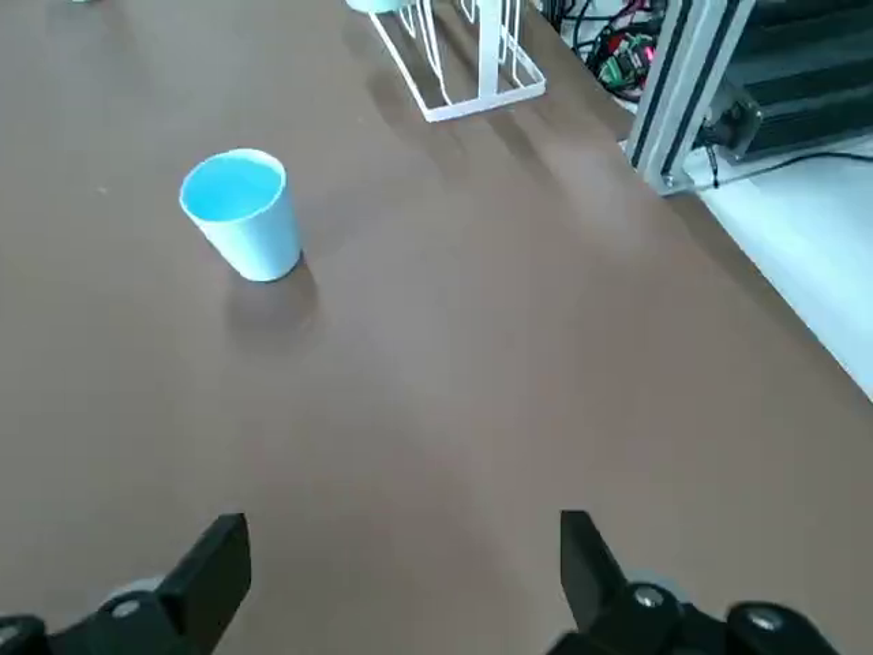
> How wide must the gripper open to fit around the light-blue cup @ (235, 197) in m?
0.072 m.
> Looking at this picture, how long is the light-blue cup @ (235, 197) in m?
0.101 m.
